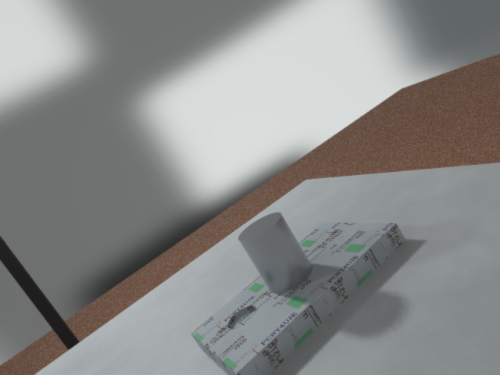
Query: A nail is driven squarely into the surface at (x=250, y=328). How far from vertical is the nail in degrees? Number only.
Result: 1
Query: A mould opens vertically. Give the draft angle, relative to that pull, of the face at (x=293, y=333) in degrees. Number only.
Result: 0
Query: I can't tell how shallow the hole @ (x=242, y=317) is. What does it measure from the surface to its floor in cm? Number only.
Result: 0.3
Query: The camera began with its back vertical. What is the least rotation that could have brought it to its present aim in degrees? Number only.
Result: 10
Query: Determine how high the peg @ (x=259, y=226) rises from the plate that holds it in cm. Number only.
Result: 4.1
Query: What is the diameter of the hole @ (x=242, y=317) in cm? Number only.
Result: 2.1
